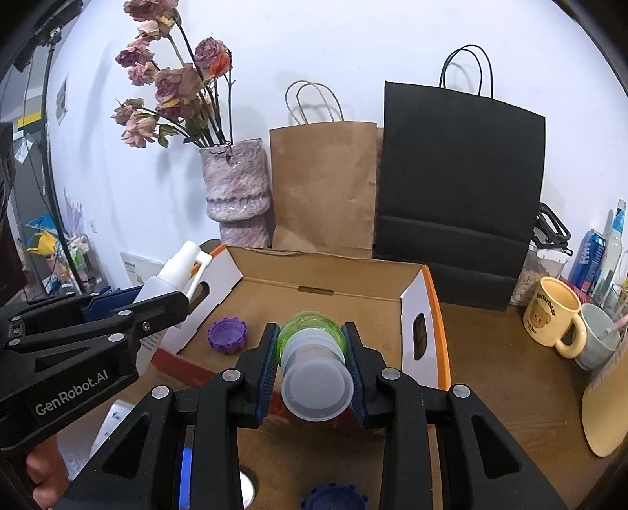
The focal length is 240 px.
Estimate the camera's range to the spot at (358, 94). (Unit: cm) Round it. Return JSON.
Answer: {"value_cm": 34}
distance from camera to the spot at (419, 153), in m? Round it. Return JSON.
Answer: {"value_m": 0.27}
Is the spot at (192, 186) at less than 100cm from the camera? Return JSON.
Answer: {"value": true}
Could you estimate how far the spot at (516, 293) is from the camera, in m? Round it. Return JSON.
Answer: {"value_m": 0.30}
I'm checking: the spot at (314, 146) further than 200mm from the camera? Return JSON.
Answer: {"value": true}
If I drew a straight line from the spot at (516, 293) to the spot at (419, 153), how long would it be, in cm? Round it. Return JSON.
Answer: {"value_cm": 29}
